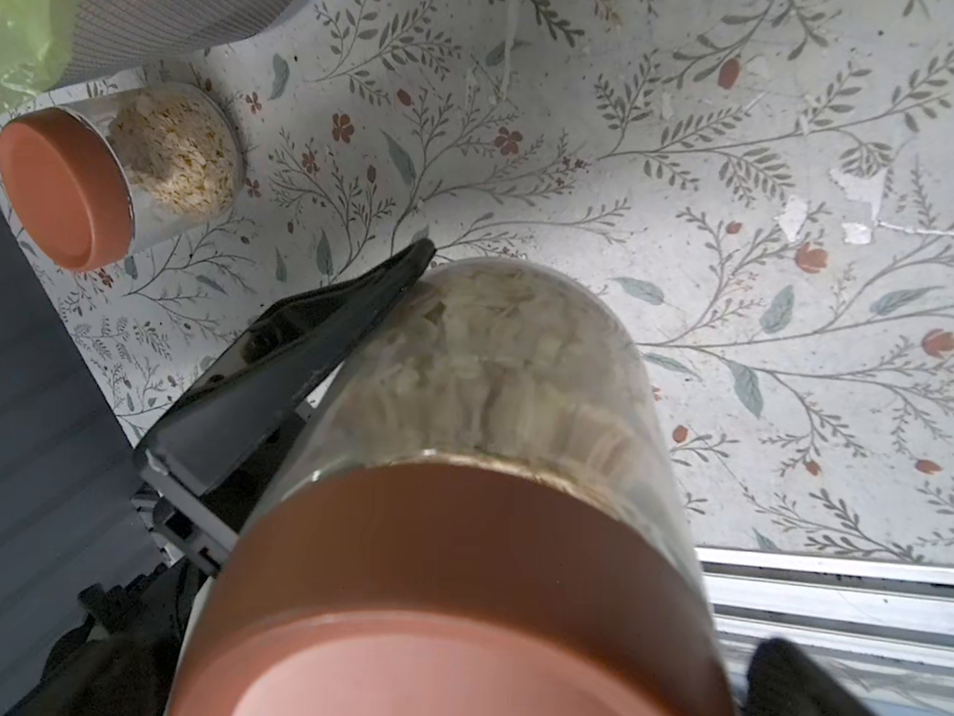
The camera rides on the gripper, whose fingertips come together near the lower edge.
What's the left-right and up-down distance between where the gripper is pointing and the jar at (123,167)? Answer in a sentence.
Answer: I'd say 0.182m to the left and 0.009m up.
Along the tool's pointing axis, how far past the tip is the lid at (68,193)? Tell me briefly.
Answer: 0.255m in the pointing direction.
Left/right offset of the lid at (68,193) with respect to the end effector? Answer in a sentence.
Answer: It's 0.205m to the left.
Tell me the along-axis distance from the gripper's tips to the jar at (123,167). Tell me briefly.
Answer: Something like 0.271m.
